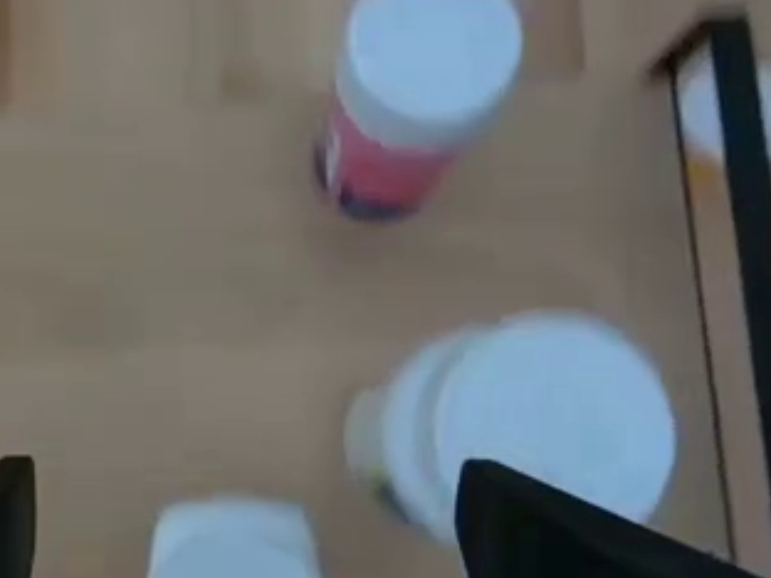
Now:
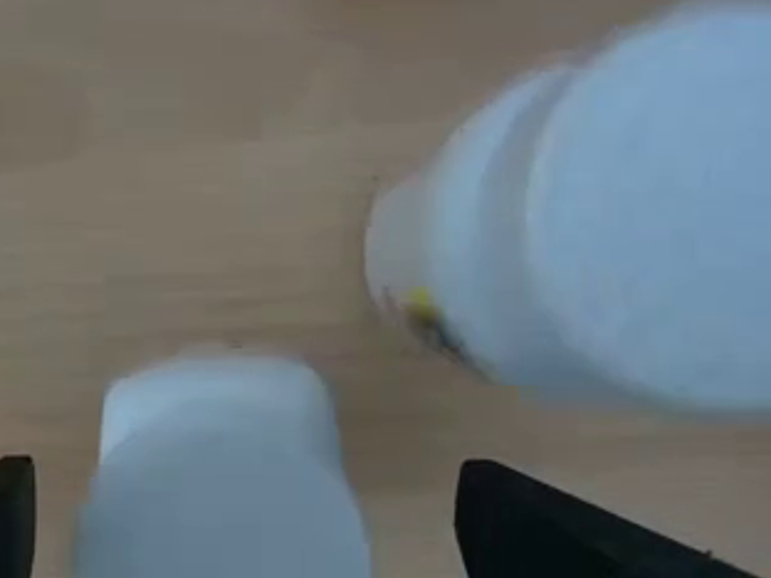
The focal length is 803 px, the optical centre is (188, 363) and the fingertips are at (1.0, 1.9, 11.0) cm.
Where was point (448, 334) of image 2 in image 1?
[398, 504]
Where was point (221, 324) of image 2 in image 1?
[233, 482]
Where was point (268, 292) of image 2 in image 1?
[272, 460]
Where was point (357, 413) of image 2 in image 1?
[333, 558]
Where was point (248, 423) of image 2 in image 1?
[254, 541]
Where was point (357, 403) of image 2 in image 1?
[333, 550]
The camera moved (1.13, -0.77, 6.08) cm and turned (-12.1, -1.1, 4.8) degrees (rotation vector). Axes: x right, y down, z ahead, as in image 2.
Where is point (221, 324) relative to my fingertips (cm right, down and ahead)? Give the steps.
In image 1: (233, 482)
Lens distortion: small
Without the rotation = (233, 482) rotated by (12.1, 1.1, -4.8) degrees = (251, 307)
Shift in x = 251 − 221 = 30 px
Pixels from centre = 251 − 188 = 63 px
Depth = (focal length × move right − pixels from centre × move ahead) ÷ shift = (803 × 1.13 − 63 × 6.08) ÷ 30 = (907.39 − 383.04) ÷ 30 = 524.35 ÷ 30 = 17.5 cm
Right of the camera = (x − centre x) × depth ÷ focal length = (221 − 188) × 17.5 ÷ 803 = 0.7 cm
Down from the camera = (y − centre y) × depth ÷ focal length = (324 − 363) × 17.5 ÷ 803 = -0.8 cm
From the fingertips = (right, down, depth) − fingertips = (0.7, -0.8, 17.5) − (1.0, 1.9, 11.0) = (-0.3, -2.7, 6.5) cm
Is that point where the fingertips would close? no
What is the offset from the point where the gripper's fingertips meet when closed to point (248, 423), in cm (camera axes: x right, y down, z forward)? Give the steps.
In image 1: (254, 541)
Lens distortion: small
Without the rotation = (254, 541) rotated by (12.1, 1.1, -4.8) degrees = (275, 362)
Shift in y = 362 − 423 = -61 px
Pixels from centre = 362 − 363 = -1 px
Depth = (focal length × move down − pixels from centre × move ahead) ÷ shift = (803 × (-0.77) − (-1) × 6.08) ÷ (-61) = (-618.31 − (-6.08)) ÷ (-61) = -612.23 ÷ (-61) = 10.0 cm
Right of the camera = (x − centre x) × depth ÷ focal length = (248 − 188) × 10.0 ÷ 803 = 0.7 cm
Down from the camera = (y − centre y) × depth ÷ focal length = (423 − 363) × 10.0 ÷ 803 = 0.7 cm
From the fingertips = (right, down, depth) − fingertips = (0.7, 0.7, 10.0) − (1.0, 1.9, 11.0) = (-0.3, -1.2, -1.0) cm
Is that point where the fingertips would close? maybe
